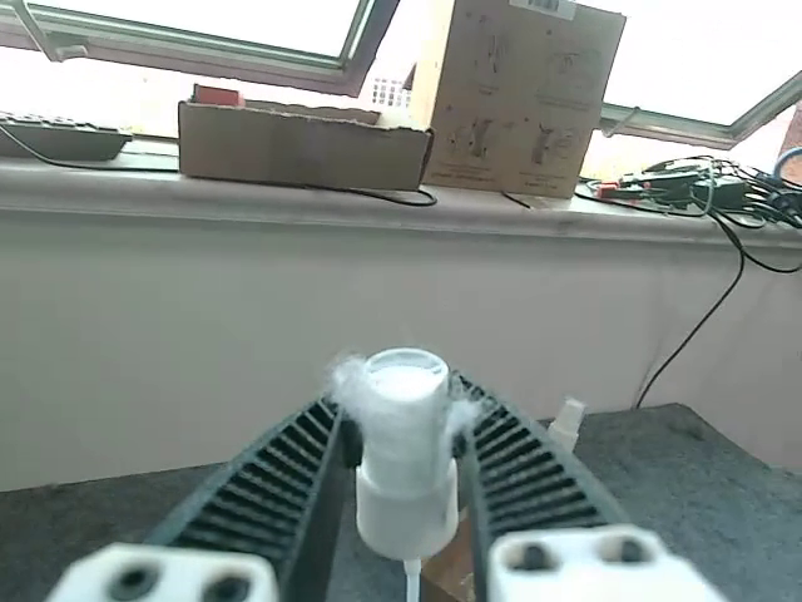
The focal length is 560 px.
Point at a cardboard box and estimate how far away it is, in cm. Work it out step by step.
Position in the image: (268, 143)
Edge pixels: (179, 136), (427, 155)
Span in pixels = sqrt((427 - 179)^2 + (155 - 136)^2) = 249 px
Actual span: about 17.5 cm
Depth = focal length * actual span / span in pixels = 560 * 17.5 / 249 = 39.4 cm
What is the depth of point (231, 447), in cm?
50.9
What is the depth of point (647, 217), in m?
0.561
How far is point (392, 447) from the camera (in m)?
0.114
